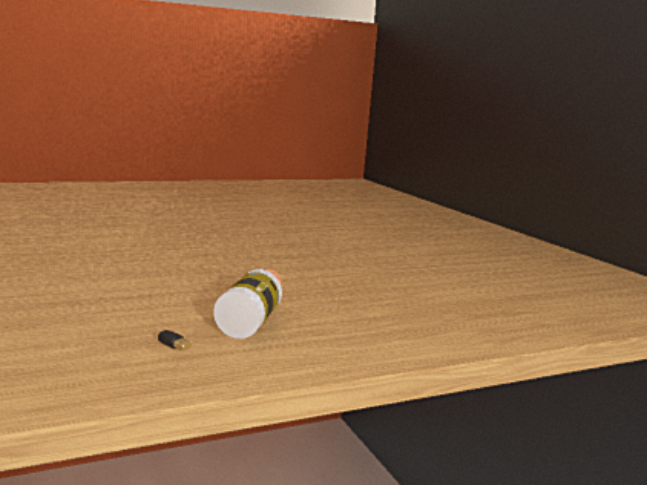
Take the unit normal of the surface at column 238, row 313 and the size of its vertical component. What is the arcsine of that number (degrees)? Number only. 0
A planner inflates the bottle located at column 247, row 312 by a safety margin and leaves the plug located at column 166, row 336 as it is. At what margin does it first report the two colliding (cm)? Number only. 4.1
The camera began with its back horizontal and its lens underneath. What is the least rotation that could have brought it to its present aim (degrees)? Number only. 75
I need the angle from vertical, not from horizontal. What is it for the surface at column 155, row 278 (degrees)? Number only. 90
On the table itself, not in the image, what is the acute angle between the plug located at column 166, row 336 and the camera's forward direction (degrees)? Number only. 59
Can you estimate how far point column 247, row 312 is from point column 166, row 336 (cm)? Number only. 8.4
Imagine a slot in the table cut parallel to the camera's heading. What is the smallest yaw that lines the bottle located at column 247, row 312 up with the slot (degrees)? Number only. 11
